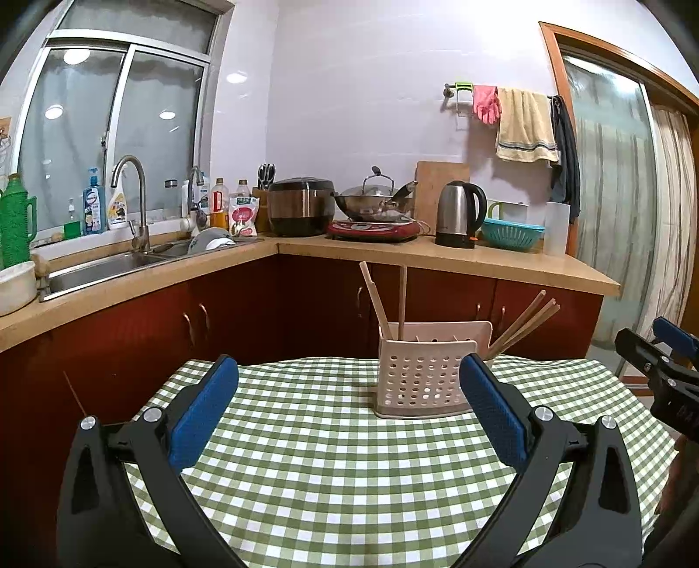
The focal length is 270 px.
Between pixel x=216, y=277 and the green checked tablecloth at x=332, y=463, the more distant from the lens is pixel x=216, y=277.
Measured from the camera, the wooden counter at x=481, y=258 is 70.3 cm away.
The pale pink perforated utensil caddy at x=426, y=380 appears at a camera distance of 36.4 cm.
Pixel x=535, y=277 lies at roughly 59.3 cm from the camera.
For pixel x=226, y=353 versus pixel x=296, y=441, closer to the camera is pixel x=296, y=441.
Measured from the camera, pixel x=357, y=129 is 125.9 cm away.
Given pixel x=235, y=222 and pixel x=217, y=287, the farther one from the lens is pixel x=235, y=222.
